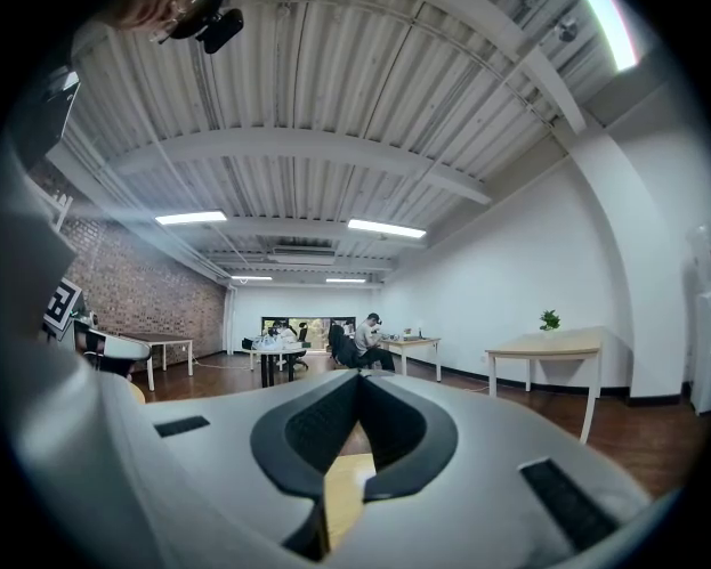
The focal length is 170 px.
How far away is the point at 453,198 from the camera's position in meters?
2.338

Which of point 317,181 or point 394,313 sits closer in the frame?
point 317,181

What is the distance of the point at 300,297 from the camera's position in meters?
5.324

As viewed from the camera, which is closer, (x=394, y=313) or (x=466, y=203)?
(x=466, y=203)

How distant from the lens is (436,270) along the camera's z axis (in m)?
3.246

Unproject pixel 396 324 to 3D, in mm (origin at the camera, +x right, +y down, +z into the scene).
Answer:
(1164, 1137, 4752)

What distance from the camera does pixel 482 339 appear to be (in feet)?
7.242

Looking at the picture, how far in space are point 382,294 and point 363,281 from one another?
83.5cm

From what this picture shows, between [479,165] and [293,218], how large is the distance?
291.9 centimetres

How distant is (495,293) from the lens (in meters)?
2.025

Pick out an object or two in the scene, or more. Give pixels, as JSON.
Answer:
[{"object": "plant", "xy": [550, 320]}]

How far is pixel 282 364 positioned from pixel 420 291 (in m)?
3.534

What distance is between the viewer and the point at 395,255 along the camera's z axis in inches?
185.20

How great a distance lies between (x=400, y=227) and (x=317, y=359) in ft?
13.684

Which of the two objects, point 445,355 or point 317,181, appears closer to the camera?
point 317,181

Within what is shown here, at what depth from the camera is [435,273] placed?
3.282 metres

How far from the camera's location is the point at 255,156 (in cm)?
153.5

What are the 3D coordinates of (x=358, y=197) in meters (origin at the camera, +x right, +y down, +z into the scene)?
(0.048, -1.299, 2.422)
